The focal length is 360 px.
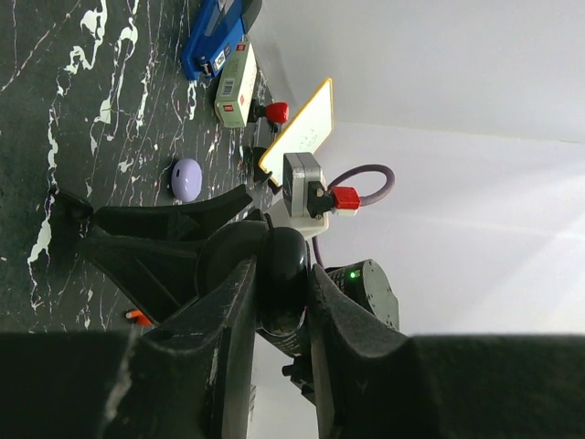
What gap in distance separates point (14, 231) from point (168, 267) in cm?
9.2

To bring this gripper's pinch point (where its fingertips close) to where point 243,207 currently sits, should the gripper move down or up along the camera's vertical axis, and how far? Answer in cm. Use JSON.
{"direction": "up", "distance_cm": 3.1}

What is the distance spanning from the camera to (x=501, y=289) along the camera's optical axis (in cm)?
87.1

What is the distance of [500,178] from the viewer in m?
0.910

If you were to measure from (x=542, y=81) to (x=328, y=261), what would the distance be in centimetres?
59.8

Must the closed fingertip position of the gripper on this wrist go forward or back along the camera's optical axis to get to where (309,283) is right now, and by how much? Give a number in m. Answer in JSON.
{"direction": "back", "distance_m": 0.024}

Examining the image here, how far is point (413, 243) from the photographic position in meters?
0.924

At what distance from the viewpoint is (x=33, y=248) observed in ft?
0.734

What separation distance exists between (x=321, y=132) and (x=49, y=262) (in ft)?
2.348

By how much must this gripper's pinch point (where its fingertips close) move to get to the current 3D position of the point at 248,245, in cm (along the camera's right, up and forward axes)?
(-1.4, 0.9, 0.5)

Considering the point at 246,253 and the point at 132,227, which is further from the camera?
the point at 132,227

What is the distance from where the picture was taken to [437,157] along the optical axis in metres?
0.946

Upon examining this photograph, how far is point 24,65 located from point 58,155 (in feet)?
0.183

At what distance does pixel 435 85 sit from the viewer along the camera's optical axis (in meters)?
0.747

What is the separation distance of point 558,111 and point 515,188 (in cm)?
20.2

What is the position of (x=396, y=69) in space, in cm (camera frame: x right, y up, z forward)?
(22.0, 30.4, 71.2)

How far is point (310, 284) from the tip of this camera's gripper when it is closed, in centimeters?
3.0

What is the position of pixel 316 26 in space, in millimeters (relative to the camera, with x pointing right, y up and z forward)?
(53, 335, 612)

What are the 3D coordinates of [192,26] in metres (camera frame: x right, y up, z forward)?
(-0.106, 0.221, 0.404)

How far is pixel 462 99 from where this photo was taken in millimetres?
786

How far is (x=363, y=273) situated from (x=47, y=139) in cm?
23.5

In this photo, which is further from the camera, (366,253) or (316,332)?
(366,253)

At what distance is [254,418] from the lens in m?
0.955

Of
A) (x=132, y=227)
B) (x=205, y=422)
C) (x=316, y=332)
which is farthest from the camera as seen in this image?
(x=132, y=227)

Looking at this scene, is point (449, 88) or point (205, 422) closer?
point (205, 422)

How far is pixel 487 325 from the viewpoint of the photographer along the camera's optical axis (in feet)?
2.839

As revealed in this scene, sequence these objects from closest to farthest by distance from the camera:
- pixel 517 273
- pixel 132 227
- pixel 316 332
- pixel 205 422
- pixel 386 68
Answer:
1. pixel 205 422
2. pixel 316 332
3. pixel 132 227
4. pixel 386 68
5. pixel 517 273
